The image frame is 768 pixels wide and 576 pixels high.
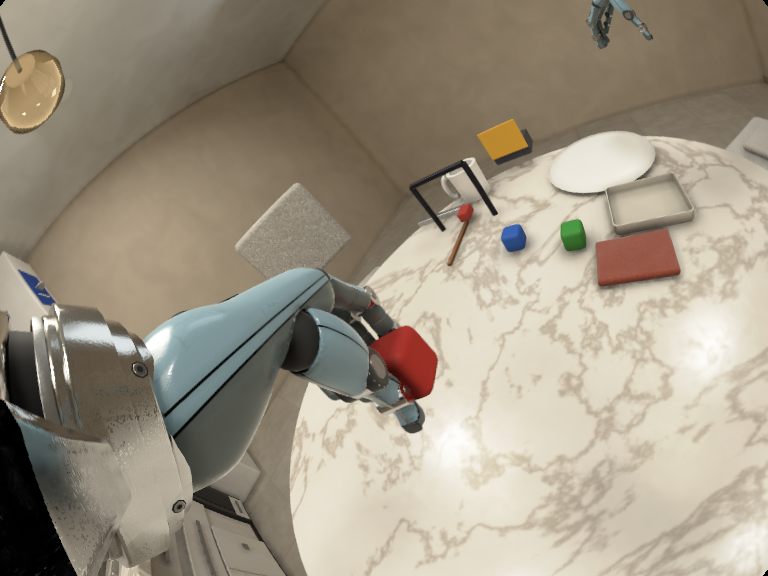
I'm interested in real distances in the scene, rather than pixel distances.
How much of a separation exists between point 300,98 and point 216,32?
1.674m

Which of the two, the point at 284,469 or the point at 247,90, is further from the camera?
the point at 247,90

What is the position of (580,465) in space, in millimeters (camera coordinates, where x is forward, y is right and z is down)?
(204, 200, 181)

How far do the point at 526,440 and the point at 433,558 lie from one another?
178mm

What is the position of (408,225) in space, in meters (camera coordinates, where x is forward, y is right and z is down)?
(3.167, 0.275, -0.703)

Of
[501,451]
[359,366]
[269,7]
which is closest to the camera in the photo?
[359,366]

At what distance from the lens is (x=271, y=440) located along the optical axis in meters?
1.996

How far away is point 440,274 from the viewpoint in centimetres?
62.4

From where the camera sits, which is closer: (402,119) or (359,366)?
(359,366)

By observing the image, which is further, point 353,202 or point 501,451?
point 353,202

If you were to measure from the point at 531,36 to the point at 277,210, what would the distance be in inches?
105.81

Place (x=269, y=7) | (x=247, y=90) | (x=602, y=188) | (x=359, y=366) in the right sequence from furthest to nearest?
(x=247, y=90)
(x=269, y=7)
(x=602, y=188)
(x=359, y=366)

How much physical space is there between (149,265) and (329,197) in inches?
81.02

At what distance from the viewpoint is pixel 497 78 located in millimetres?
2155

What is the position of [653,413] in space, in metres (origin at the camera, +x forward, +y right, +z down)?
(0.179, 0.273, 0.127)

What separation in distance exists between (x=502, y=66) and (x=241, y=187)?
9.293ft

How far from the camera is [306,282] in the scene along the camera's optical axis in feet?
0.412

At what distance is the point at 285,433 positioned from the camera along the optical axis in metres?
1.946

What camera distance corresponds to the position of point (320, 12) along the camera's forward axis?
213.9 centimetres

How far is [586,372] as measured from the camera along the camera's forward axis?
0.884ft

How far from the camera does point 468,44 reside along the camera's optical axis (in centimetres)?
198.8

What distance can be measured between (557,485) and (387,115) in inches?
144.32

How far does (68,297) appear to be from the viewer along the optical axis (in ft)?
4.267
